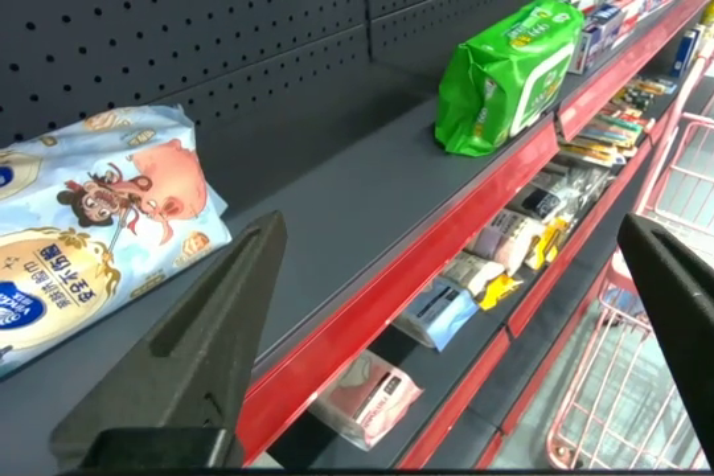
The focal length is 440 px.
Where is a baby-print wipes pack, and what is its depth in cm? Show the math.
Location: (86, 226)
Edge pixels: (48, 132), (120, 307)
Apparent size = sqrt((120 - 48)^2 + (307 - 132)^2) = 189 px
True size ≈ 12.4 cm
Distance = focal length * true size / apparent size = 440 * 12.4 / 189 = 28.9 cm
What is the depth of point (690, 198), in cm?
190.4
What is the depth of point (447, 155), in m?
0.46
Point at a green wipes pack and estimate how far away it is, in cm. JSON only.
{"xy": [509, 73], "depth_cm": 39.5}
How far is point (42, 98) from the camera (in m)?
0.39
